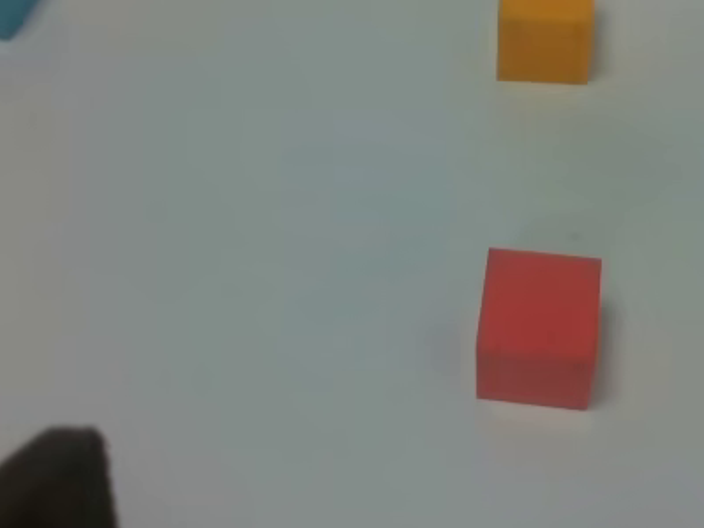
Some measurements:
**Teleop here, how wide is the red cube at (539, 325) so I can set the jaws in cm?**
Approx. 3.7 cm

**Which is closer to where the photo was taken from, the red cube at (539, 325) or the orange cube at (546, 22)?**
The red cube

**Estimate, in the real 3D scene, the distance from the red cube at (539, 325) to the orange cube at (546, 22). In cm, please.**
Approx. 13.3 cm

